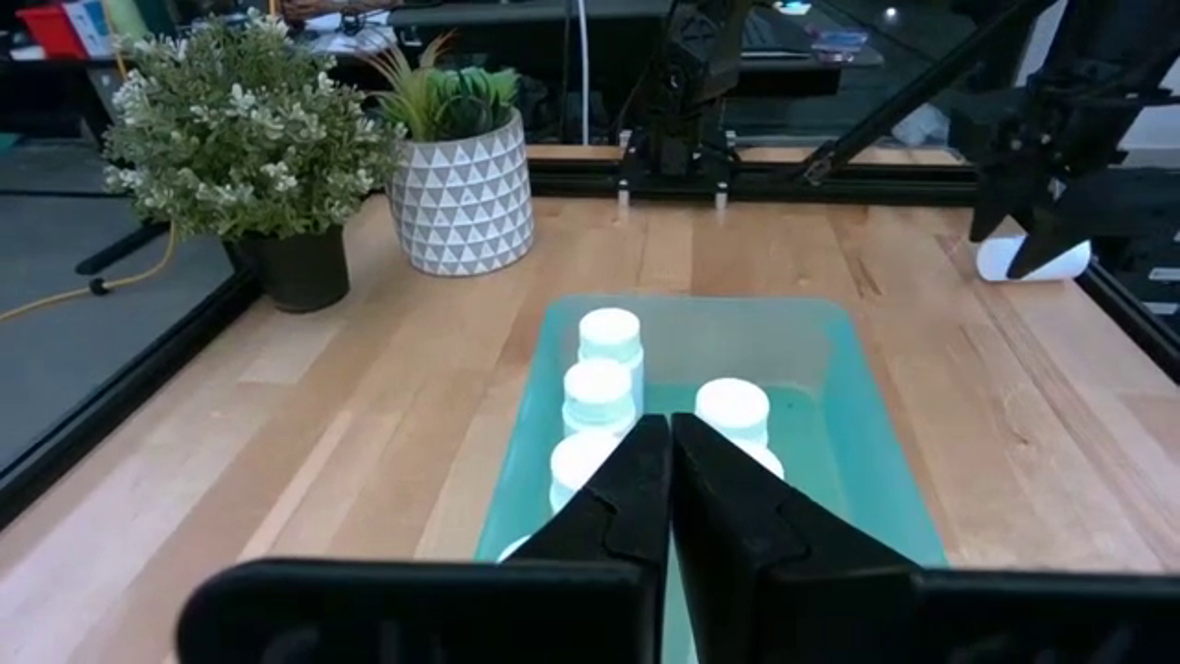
Operator: If a person looks straight into the lens, is the plant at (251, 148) on their right side relative to the bottle at (600, 406)? Answer in JSON.
Robot: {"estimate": "yes"}
Operator: From which side of the photo should a sideways-moving cover start so that the bottle at (600, 406) stays visible longer than the plant, right or left? Answer in JSON.
Robot: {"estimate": "left"}
Operator: Ranked by vertical place in the image, with rank 1 nearest the top edge, which of the plant or the bottle at (600, 406) has the higher-numbered rank? Answer in JSON.
Robot: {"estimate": "the bottle"}
